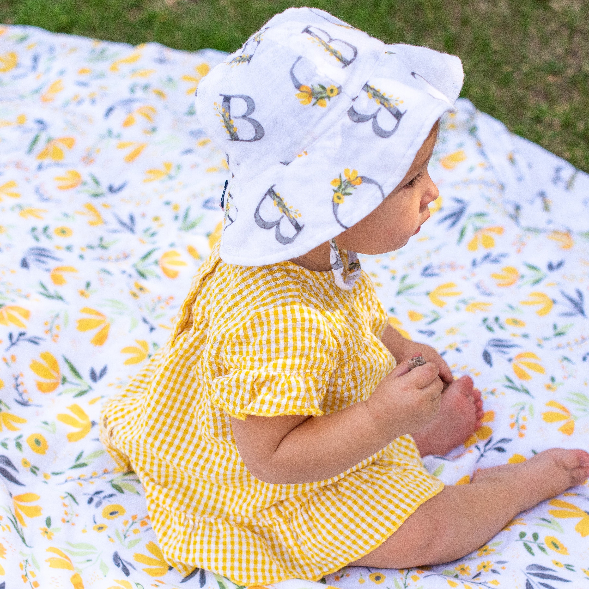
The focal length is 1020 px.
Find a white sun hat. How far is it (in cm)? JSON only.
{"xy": [316, 130], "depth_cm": 86.3}
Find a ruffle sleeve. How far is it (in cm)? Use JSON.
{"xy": [277, 364], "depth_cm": 88.7}
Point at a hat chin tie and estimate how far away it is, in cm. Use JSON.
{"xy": [344, 266], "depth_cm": 99.6}
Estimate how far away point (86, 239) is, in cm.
143.1
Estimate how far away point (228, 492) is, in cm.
101.8
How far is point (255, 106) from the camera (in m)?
0.871
